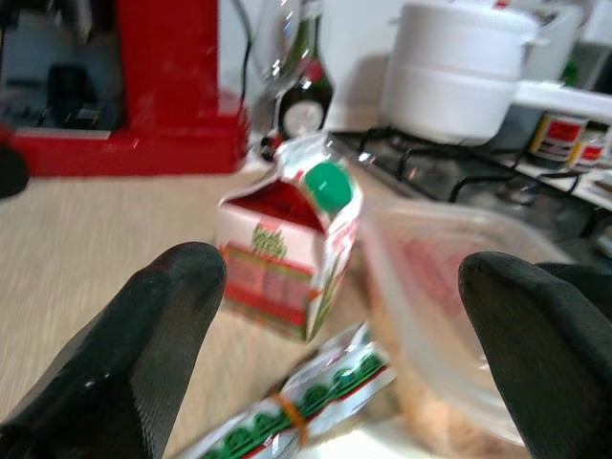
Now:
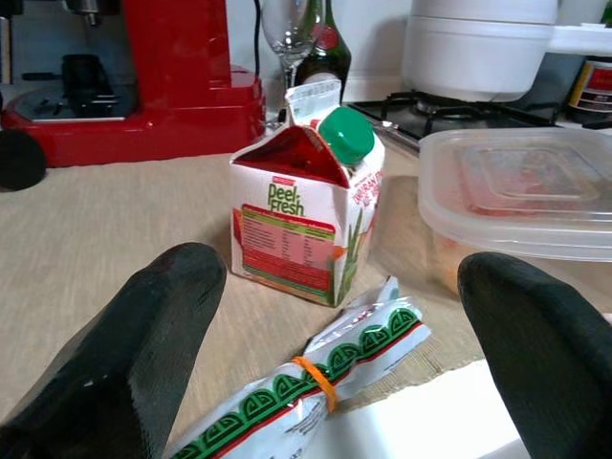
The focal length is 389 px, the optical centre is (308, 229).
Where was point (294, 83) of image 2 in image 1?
[278, 113]
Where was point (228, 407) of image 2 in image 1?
[210, 443]
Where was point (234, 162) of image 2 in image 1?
[223, 203]
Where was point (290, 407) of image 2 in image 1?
[267, 444]
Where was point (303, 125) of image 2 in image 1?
[290, 178]
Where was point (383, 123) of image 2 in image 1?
[361, 156]
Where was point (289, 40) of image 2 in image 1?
[276, 70]
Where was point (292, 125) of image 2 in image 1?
[280, 177]
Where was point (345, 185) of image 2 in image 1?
[324, 233]
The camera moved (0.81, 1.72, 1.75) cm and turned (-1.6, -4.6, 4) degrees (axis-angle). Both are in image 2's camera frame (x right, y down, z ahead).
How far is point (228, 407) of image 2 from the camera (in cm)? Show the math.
Match in image 1: (210, 443)
Lens distortion: small
Without the rotation = (210, 443) rotated by (1.6, 4.6, -4) degrees = (258, 431)
Disparity in x = 258 - 228 = 30 px
Pixels from centre = 258 - 308 = -50 px
Depth = (focal length * move right - pixels from centre * move ahead) / disparity = (389 * 0.81 - (-50) * 1.75) / 30 = (315.09 - (-87.5)) / 30 = 402.59 / 30 = 13.4 cm
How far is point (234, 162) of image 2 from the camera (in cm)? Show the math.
Match in image 1: (223, 203)
Lens distortion: small
Without the rotation = (223, 203) rotated by (1.6, 4.6, -4) degrees = (253, 197)
Disparity in y = 197 - 162 = 35 px
Pixels from centre = 197 - 229 = -32 px
Depth = (focal length * move down - pixels from centre * move ahead) / disparity = (389 * 1.72 - (-32) * 1.75) / 35 = (669.08 - (-56)) / 35 = 725.08 / 35 = 20.7 cm
